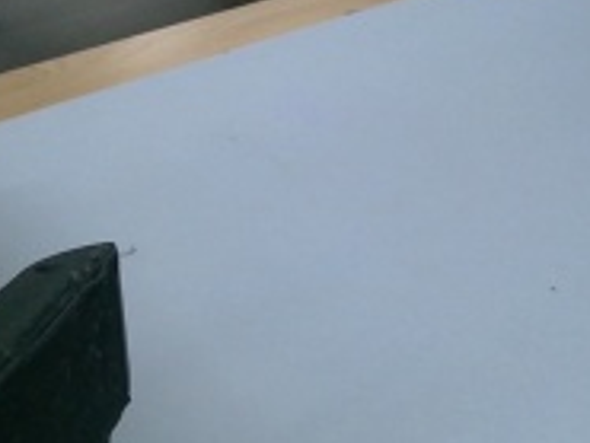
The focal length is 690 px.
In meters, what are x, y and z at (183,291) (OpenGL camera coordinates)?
(-0.052, -0.033, -0.329)

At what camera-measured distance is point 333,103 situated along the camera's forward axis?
1.475 ft

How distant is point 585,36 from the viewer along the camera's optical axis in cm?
51.9

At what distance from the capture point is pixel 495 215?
0.370 metres

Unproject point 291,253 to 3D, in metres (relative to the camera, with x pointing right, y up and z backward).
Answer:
(-0.001, -0.016, -0.348)

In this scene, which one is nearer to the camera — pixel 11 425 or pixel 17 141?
pixel 11 425

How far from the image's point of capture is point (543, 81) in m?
0.473

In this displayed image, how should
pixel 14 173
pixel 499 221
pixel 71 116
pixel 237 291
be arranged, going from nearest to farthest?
pixel 237 291, pixel 499 221, pixel 14 173, pixel 71 116

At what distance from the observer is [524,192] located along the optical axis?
15.12 inches

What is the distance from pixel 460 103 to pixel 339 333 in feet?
0.692

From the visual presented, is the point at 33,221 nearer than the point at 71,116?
Yes

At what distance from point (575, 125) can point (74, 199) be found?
305 millimetres

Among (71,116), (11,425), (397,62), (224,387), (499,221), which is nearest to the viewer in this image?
(11,425)

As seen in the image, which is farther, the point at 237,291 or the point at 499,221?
the point at 499,221

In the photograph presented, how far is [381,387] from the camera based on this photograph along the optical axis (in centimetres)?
28.8

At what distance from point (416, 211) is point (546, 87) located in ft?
0.545

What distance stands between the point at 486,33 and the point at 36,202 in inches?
13.66

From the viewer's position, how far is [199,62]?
1.608 ft

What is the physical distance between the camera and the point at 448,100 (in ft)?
1.491

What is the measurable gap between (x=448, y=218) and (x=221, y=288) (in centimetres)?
12.7

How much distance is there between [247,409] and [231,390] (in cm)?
1.2

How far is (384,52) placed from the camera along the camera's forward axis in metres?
0.502

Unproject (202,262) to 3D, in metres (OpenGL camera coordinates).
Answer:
(-0.045, -0.021, -0.343)
